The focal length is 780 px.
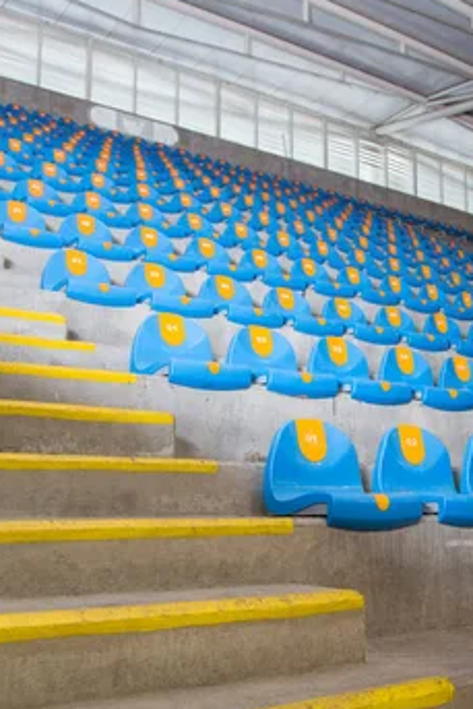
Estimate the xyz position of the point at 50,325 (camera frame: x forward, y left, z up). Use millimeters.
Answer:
(2540, 593, 88)

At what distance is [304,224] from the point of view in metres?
6.43

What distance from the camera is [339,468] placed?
2001mm

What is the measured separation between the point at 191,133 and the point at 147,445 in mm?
6815

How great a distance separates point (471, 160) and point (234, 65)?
13.4 feet

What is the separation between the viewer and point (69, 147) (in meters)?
6.31

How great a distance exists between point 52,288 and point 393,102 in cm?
759

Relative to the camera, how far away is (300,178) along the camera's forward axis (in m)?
8.76

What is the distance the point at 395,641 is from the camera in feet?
5.51

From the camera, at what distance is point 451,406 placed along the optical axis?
2.87 meters

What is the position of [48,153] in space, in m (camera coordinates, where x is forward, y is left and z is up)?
(5.84, 1.35, 1.43)

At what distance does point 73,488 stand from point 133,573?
268 mm

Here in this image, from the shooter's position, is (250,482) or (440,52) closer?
(250,482)

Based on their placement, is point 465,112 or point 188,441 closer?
point 188,441

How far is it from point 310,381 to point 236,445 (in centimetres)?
35

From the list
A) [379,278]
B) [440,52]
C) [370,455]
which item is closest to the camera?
[370,455]

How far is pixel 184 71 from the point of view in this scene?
919 cm

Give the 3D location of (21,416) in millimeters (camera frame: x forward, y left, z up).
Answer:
(1773, 483, -142)

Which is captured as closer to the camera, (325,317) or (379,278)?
(325,317)

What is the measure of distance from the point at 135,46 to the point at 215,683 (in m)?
8.57

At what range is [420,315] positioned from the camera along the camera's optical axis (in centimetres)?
466

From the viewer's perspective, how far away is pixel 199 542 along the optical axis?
1.48 m

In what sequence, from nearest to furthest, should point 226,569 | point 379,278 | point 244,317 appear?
1. point 226,569
2. point 244,317
3. point 379,278
